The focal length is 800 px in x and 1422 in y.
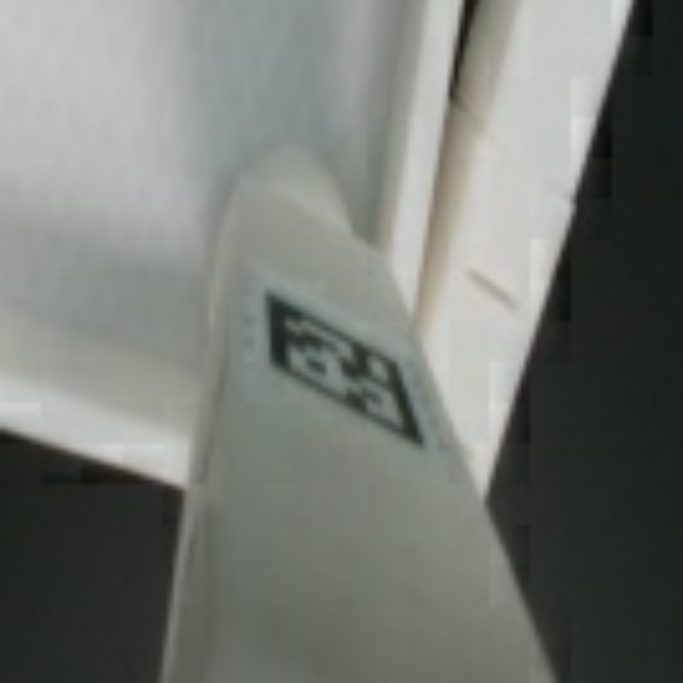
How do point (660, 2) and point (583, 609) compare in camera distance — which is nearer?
point (660, 2)

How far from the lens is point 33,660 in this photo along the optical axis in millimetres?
208

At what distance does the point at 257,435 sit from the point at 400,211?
0.092 m

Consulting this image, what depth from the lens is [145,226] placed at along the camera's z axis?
0.189 m

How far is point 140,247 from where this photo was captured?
0.624ft

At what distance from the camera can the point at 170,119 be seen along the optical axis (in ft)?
0.609

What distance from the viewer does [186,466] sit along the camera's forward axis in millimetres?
174

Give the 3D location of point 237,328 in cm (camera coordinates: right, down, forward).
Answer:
(-1.3, -0.1, 9.9)

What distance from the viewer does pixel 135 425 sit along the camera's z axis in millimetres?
173

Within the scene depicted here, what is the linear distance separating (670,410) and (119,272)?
0.461ft

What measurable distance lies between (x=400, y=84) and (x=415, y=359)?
0.068m

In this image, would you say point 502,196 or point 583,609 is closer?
point 502,196

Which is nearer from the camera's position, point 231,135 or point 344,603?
point 344,603

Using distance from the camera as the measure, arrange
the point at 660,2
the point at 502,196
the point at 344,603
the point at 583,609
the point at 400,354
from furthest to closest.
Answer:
the point at 583,609, the point at 660,2, the point at 502,196, the point at 400,354, the point at 344,603

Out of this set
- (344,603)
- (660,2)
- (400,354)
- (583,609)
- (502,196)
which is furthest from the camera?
(583,609)

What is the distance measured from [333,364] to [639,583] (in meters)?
0.145

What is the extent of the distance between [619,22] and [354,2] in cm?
5.7

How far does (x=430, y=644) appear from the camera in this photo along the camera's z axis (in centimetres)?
6.7

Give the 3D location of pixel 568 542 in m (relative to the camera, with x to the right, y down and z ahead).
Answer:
(0.060, 0.030, 0.217)

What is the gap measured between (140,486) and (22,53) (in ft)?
0.215

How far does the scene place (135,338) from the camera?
0.194m

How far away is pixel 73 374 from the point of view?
0.178 metres

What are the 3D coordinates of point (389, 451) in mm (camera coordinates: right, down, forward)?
(6, 7, 93)
